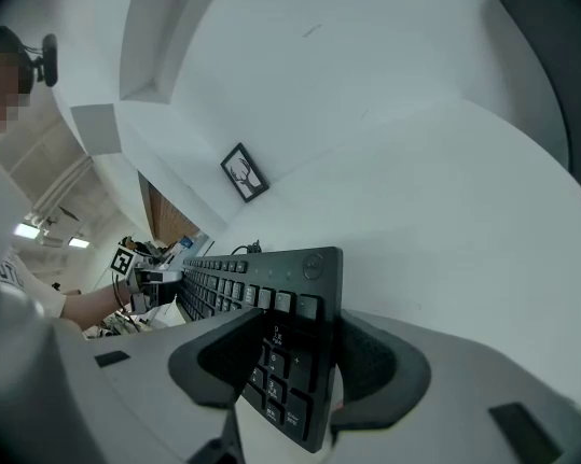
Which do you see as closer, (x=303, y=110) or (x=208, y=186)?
(x=303, y=110)

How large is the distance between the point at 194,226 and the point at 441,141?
6.229 feet

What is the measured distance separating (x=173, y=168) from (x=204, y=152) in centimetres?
14.9

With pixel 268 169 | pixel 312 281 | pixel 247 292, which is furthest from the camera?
pixel 268 169

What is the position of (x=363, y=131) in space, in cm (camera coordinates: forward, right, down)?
(34.9, 18.3, -25.5)

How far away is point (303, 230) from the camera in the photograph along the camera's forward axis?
0.256 meters

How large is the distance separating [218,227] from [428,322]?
31.38 inches

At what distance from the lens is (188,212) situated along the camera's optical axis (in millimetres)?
793

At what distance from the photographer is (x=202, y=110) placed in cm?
48.1

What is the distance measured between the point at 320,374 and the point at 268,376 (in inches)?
1.76

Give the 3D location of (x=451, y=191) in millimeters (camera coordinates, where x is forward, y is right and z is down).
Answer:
(118, 160, -41)

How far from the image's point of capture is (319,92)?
318mm

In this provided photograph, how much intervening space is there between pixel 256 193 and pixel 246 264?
549mm

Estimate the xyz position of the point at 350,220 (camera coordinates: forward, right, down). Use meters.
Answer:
(0.198, 0.077, -0.015)

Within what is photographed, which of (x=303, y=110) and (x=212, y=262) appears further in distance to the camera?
(x=303, y=110)

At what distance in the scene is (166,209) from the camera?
160.1 cm

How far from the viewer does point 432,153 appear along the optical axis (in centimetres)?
16.2

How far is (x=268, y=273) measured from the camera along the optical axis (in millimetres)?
112

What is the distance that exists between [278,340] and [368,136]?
17.02 inches

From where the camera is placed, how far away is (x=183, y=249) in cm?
131.1

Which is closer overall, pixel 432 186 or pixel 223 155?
pixel 432 186

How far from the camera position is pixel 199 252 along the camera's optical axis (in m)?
0.955

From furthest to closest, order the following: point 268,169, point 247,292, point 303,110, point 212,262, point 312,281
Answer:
point 268,169
point 303,110
point 212,262
point 247,292
point 312,281
